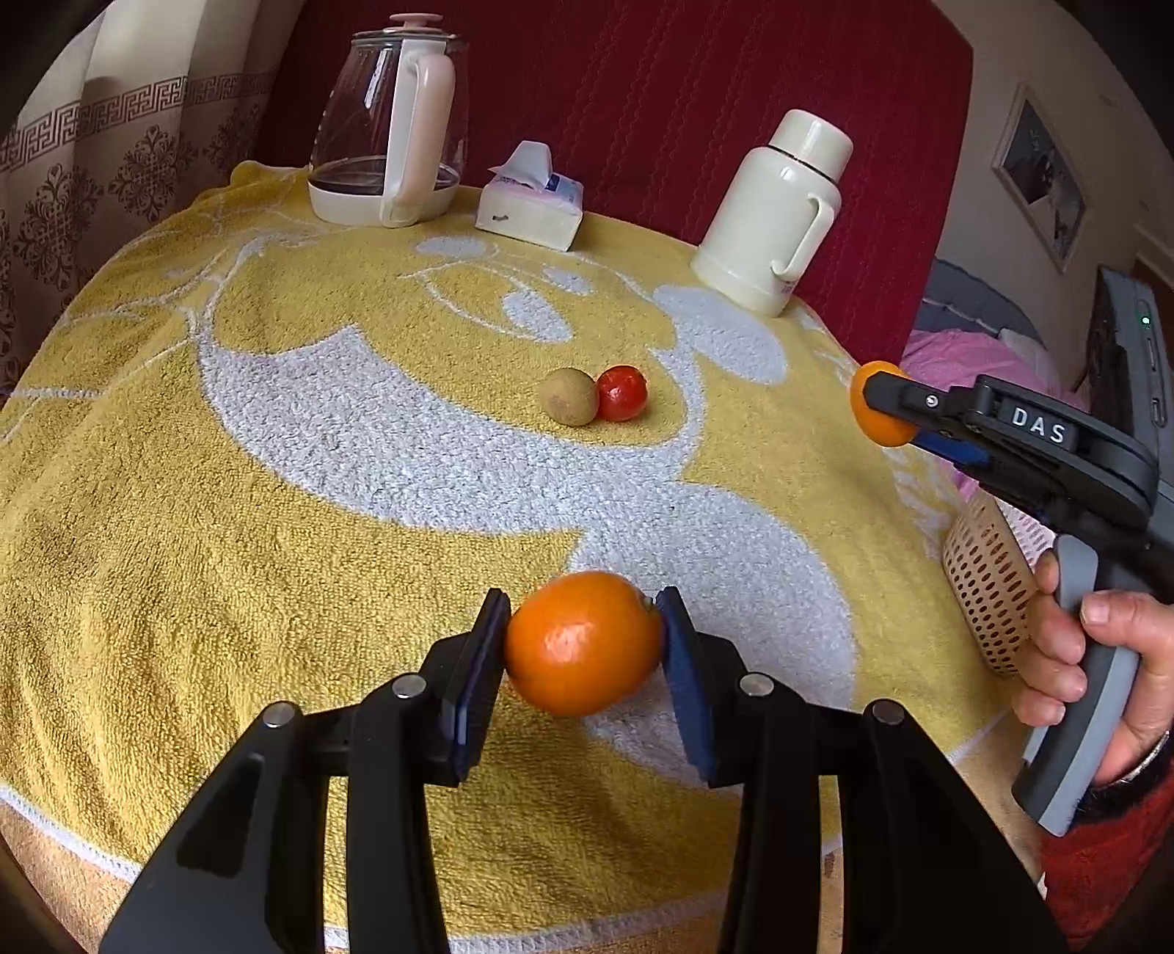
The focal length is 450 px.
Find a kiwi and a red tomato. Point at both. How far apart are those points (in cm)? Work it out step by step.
Kiwi: pixel (569, 397), depth ≈ 20.5 cm
Red tomato: pixel (622, 393), depth ≈ 21.8 cm
Gap in the image plane ≈ 2.6 cm
Depth gap = 21.8 − 20.5 = 1.3 cm
Distance = √(gap in the image plane² + depth gap²) = √(2.6² + 1.3²) = 2.9 cm
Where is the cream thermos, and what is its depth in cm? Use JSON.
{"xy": [778, 213], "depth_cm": 37.7}
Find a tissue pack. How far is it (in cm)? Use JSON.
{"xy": [530, 206], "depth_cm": 34.9}
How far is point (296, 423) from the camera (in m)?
0.164
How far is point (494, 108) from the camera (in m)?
0.657
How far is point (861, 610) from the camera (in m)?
0.198
